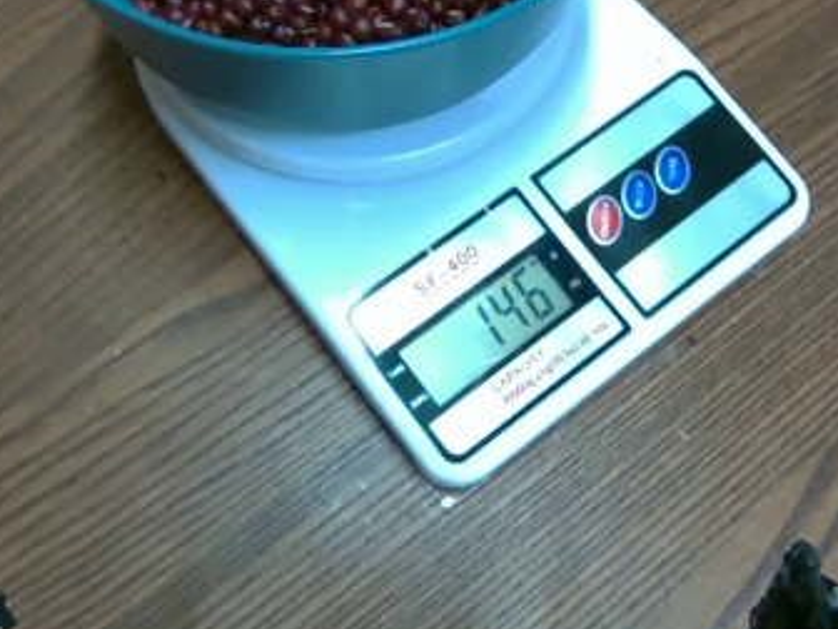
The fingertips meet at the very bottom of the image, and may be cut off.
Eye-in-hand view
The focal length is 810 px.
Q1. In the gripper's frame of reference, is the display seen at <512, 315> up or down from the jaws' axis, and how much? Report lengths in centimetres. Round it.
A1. down by 3 centimetres

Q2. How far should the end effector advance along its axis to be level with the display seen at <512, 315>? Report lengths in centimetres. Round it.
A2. 14 centimetres

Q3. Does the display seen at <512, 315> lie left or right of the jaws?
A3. right

